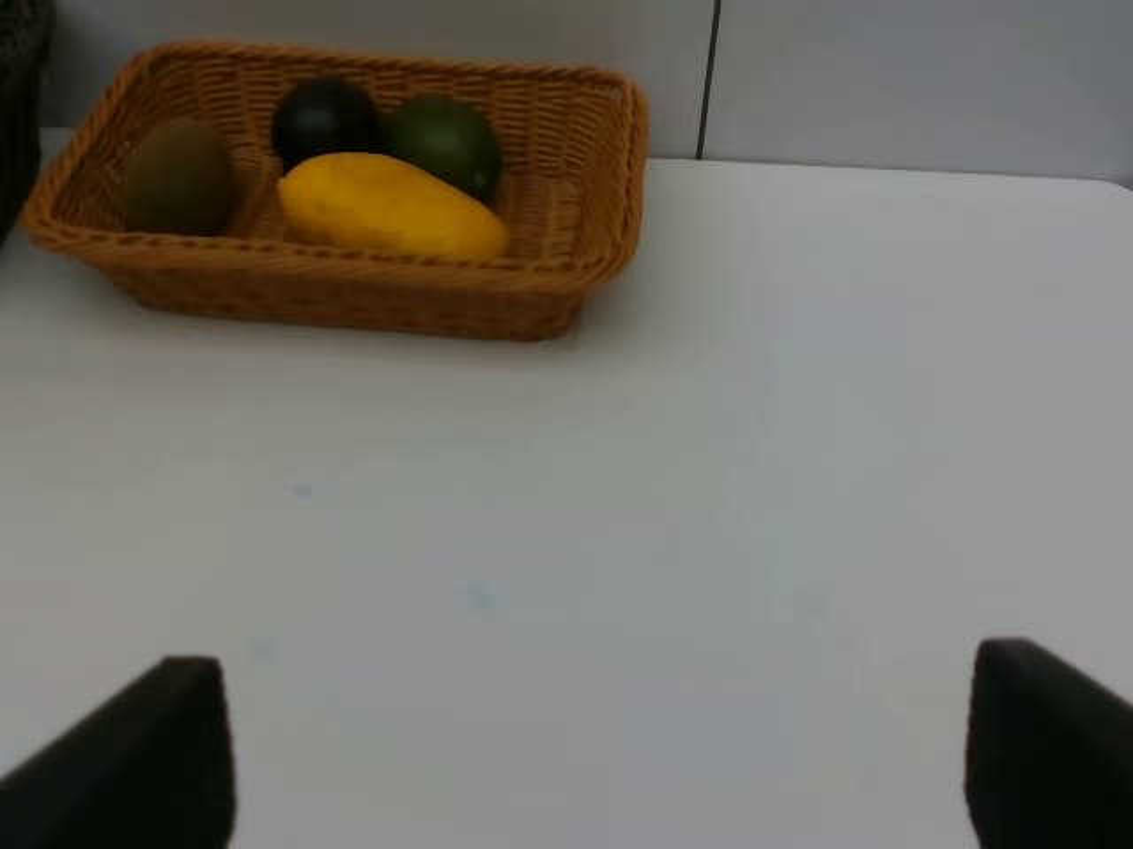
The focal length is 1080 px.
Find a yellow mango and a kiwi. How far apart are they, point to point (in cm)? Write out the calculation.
Yellow mango: pixel (367, 202), depth ≈ 53.7 cm
Kiwi: pixel (179, 181), depth ≈ 55.4 cm
Difference in the image plane ≈ 9.9 cm
Depth difference = 55.4 − 53.7 = 1.7 cm
Straight-line distance = √(difference in the image plane² + depth difference²) = √(9.9² + 1.7²) = 10.0 cm
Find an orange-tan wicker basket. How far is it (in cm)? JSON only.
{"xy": [572, 124], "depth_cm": 64.6}
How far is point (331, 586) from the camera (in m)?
0.454
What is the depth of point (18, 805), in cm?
9.5
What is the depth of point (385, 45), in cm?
65.7
